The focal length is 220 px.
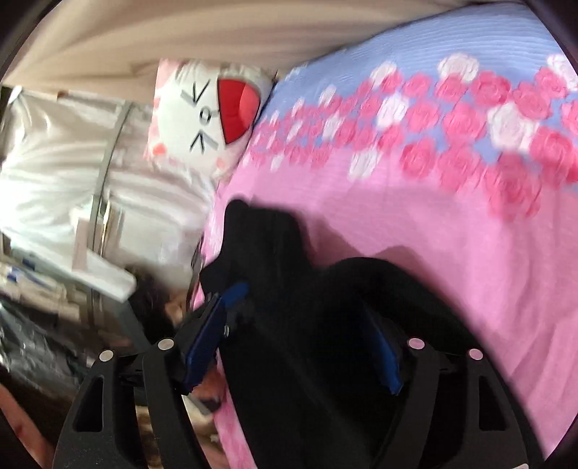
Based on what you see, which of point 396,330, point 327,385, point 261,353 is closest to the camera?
point 396,330

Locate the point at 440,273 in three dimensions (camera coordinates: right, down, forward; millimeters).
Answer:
(83, 18, 101)

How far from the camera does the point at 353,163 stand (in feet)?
0.60

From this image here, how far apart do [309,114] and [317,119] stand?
0.108 feet

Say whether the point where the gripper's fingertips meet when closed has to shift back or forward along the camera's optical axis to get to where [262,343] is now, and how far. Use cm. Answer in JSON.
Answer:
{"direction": "forward", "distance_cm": 6.9}

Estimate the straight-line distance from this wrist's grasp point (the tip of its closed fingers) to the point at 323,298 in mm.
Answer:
20

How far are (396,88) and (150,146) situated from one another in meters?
0.65

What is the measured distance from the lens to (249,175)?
43.6 centimetres

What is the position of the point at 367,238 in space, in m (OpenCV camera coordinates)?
(0.057, -0.002, 0.153)

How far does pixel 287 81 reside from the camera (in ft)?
1.35

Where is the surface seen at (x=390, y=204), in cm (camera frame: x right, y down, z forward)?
(7.0, -2.6, 14.2)

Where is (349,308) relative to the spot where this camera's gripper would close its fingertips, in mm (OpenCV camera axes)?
(35, 3, -6)

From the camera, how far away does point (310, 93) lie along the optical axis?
0.969 feet

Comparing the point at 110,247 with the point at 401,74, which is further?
the point at 110,247

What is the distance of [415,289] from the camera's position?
0.10 metres

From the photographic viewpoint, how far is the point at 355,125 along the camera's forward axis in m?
0.19

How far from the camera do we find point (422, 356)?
63 mm

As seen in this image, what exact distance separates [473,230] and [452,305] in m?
0.04

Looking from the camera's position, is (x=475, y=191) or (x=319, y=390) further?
(x=319, y=390)

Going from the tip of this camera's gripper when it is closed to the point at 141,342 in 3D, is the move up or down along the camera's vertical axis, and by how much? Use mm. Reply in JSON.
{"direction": "down", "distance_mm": 68}

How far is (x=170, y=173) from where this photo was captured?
2.257ft

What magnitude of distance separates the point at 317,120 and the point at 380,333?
0.26 m

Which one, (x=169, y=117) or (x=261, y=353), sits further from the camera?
(x=169, y=117)

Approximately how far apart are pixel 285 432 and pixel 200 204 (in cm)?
76.5

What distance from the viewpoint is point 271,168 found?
0.34 m

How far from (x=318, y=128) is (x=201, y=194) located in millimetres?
622

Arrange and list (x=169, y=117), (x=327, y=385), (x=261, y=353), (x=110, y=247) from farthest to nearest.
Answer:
1. (x=110, y=247)
2. (x=169, y=117)
3. (x=261, y=353)
4. (x=327, y=385)
